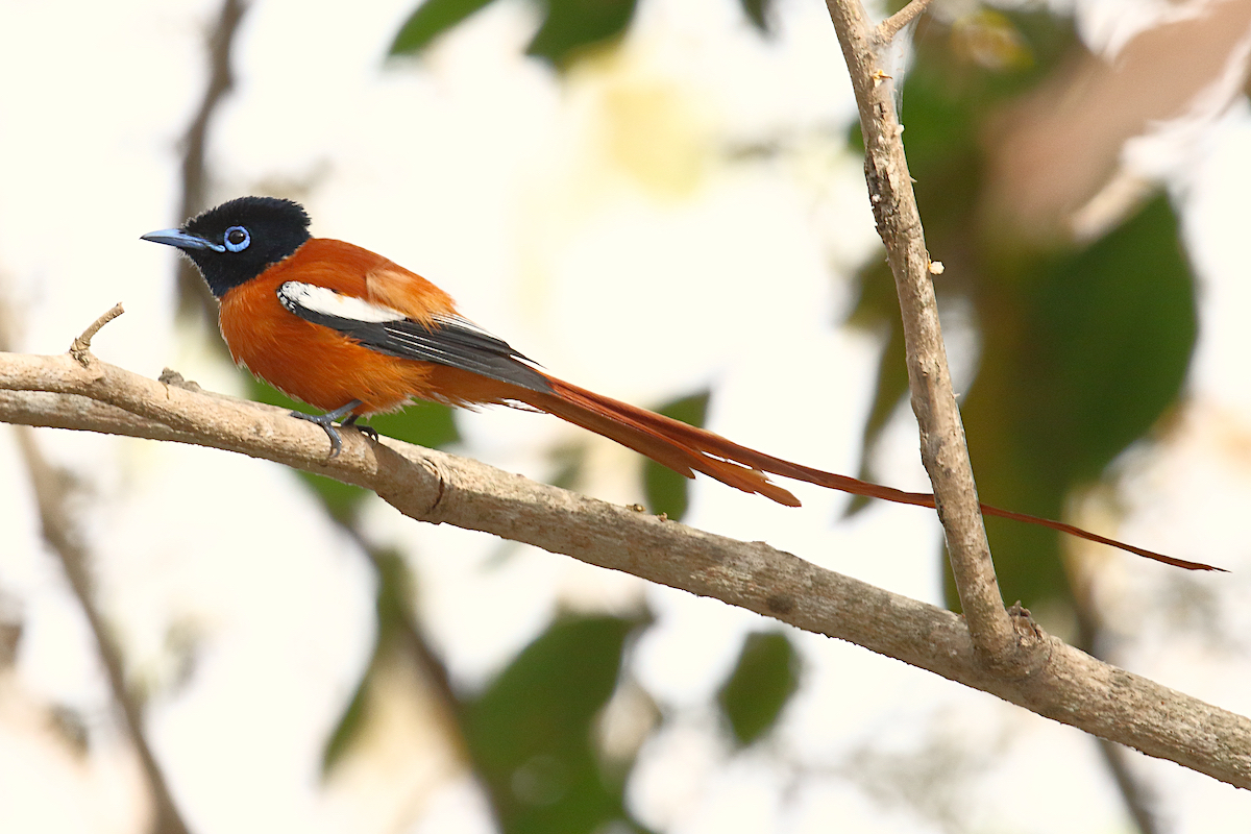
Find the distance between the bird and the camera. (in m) 0.492 m
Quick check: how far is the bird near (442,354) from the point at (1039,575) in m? 0.195 m
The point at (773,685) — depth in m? 0.618 m
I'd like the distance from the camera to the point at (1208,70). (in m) 0.378 m
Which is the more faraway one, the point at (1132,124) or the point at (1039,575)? the point at (1039,575)
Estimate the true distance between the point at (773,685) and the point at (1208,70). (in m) 0.297 m
